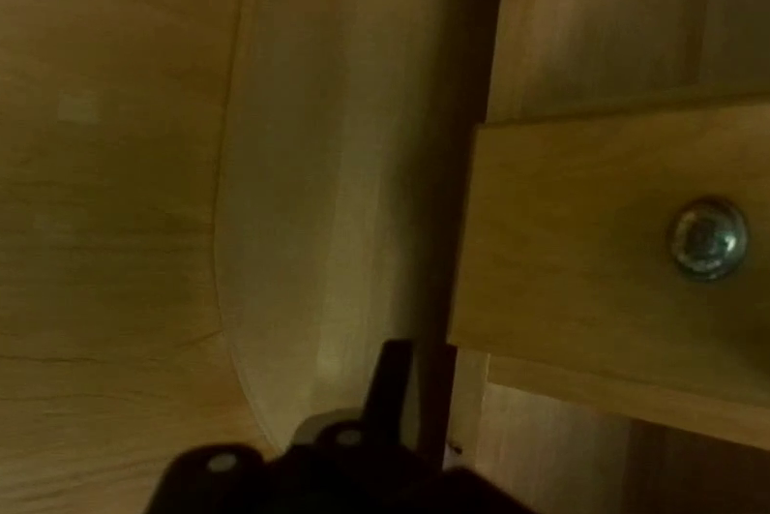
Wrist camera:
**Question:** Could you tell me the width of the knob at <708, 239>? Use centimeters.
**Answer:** around 1.8cm

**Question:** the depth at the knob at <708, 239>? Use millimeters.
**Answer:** around 175mm

